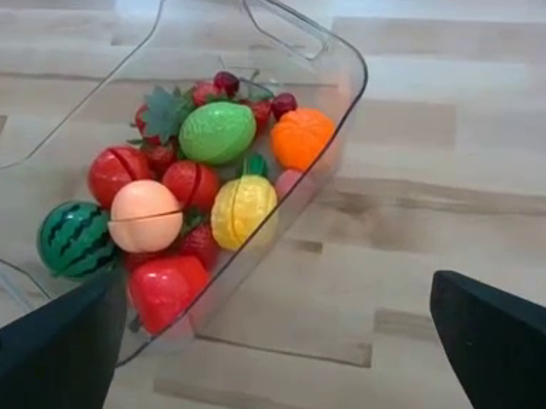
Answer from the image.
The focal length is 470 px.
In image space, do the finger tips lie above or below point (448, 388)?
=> Above.
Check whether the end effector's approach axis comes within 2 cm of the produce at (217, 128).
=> No.
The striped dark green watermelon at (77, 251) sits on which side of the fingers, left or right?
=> Left.
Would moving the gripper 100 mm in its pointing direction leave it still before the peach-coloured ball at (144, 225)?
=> Yes.
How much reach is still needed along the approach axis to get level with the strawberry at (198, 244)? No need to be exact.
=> 22 cm.
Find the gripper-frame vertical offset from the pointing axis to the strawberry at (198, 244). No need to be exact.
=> 9 cm down.
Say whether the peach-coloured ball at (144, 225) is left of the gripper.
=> Yes.
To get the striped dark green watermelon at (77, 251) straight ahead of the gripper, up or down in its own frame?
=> Down.
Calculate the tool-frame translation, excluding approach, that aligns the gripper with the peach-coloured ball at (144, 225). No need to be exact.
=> 8 cm to the left, then 6 cm down.
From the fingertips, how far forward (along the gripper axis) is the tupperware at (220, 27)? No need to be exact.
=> 39 cm.
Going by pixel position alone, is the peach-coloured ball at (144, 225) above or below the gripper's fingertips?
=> Above.
